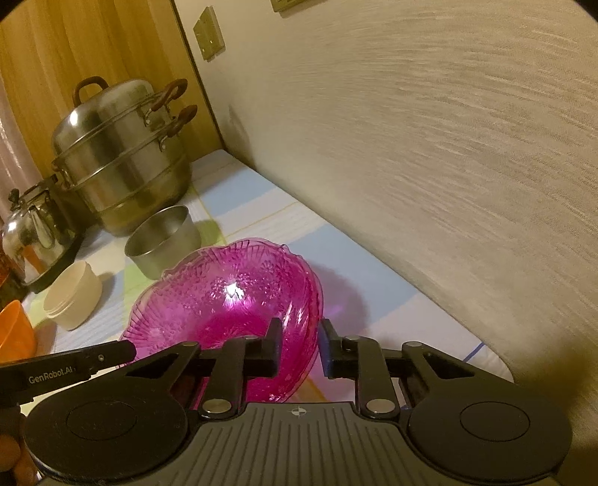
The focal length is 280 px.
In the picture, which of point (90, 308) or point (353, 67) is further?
point (90, 308)

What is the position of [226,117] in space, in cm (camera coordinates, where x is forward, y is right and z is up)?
(59.1, -15.7, 32.2)

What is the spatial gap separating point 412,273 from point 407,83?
0.544 feet

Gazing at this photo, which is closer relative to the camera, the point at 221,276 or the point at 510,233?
the point at 510,233

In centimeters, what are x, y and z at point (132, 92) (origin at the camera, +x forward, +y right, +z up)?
(39.0, -29.8, 30.0)

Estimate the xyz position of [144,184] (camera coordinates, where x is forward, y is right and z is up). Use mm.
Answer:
(463, -279, 132)

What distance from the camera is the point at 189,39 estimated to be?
1.702 ft

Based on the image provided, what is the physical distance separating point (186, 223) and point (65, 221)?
18.31 inches

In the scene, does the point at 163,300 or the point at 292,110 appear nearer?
the point at 163,300

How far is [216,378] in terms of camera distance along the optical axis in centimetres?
6.7

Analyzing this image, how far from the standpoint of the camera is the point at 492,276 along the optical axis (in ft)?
0.50

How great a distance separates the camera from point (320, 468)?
3.8 centimetres

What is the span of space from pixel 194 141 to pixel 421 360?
793 millimetres

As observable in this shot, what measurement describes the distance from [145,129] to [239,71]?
0.20 m

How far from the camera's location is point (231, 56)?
0.36 m

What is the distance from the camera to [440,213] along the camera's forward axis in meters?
0.18

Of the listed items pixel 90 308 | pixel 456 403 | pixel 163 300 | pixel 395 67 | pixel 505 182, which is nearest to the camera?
pixel 456 403

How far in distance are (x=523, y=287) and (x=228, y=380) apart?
17.2 centimetres

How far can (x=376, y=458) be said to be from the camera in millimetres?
40

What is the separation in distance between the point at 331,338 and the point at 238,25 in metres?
0.40

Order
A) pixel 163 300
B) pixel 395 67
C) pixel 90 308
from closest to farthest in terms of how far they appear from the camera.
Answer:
1. pixel 395 67
2. pixel 163 300
3. pixel 90 308

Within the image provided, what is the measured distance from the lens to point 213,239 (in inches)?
15.58

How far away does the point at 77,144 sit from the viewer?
1.208 feet
